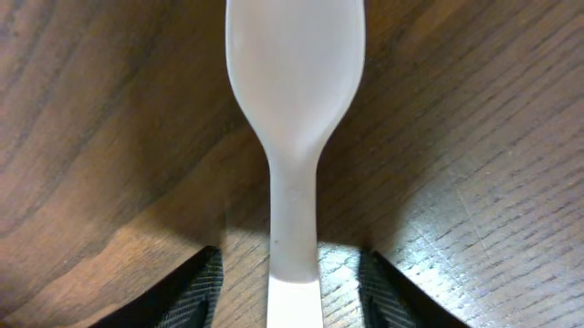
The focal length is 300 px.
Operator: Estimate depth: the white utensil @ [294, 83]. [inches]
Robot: 3.0
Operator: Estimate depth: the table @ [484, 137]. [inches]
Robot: 3.1
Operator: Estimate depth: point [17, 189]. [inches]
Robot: 4.2
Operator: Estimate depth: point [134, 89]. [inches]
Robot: 3.4
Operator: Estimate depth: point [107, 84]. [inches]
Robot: 3.5
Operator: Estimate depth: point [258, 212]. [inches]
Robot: 3.8
